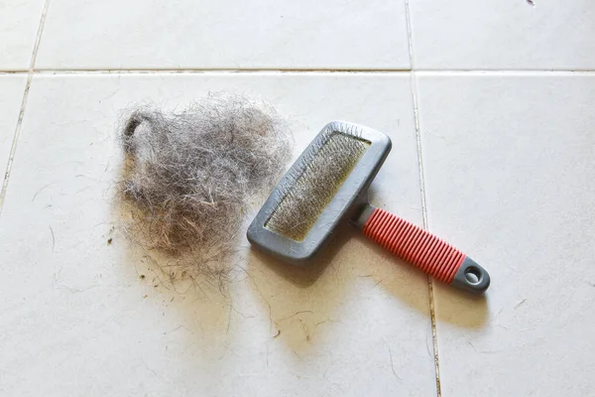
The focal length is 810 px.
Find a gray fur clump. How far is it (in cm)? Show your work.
Pixel: (198, 176)
Opposite edges: (153, 247), (250, 100)
Size in pixels = sqrt((250 - 153)**2 + (247 - 100)**2) = 176 px
Actual size ~ 12.9 cm
Distance from the camera = focal length * actual size / size in pixels = 810 * 12.9 / 176 = 59.4 cm
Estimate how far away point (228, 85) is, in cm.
64.9
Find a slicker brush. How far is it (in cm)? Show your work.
Pixel: (345, 200)
Opposite edges: (282, 179), (488, 274)
Size in pixels = sqrt((488 - 282)**2 + (274 - 179)**2) = 227 px
Actual size ~ 15.9 cm
Distance from the camera = focal length * actual size / size in pixels = 810 * 15.9 / 227 = 56.7 cm
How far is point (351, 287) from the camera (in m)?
0.576
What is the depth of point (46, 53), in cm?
66.6
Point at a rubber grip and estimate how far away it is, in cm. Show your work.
Pixel: (423, 250)
Opposite edges: (368, 218), (487, 286)
Size in pixels = sqrt((487 - 368)**2 + (286 - 218)**2) = 137 px
Actual size ~ 9.5 cm
Distance from the camera = focal length * actual size / size in pixels = 810 * 9.5 / 137 = 56.2 cm
